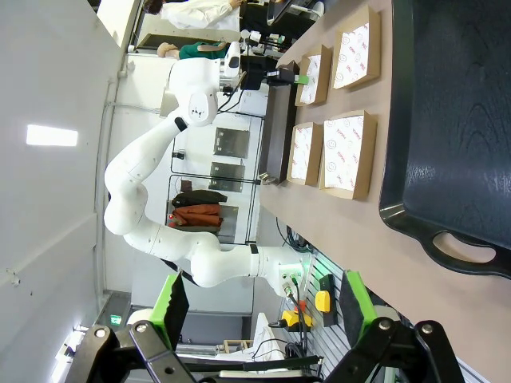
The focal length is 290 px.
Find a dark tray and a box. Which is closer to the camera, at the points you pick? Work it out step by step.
Dark tray: pixel (448, 177), depth: about 27.5 cm
Box: pixel (359, 165), depth: about 44.0 cm
Compare the depths: 27.5 < 44.0
Answer: dark tray
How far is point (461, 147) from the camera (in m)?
0.257
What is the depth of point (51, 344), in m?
2.264
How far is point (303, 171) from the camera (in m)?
0.680
